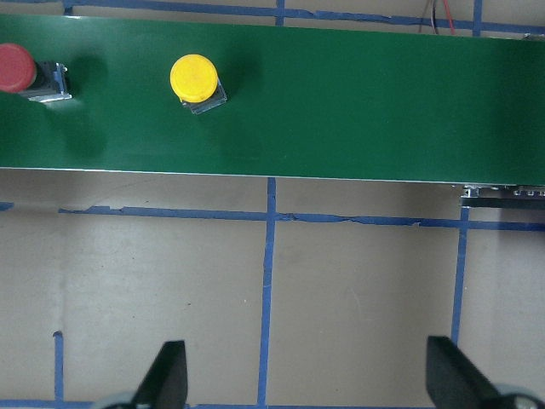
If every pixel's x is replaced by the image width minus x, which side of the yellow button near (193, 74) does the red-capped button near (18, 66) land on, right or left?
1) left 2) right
2) right
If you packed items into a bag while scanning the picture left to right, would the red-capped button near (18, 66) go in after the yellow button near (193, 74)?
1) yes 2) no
2) no
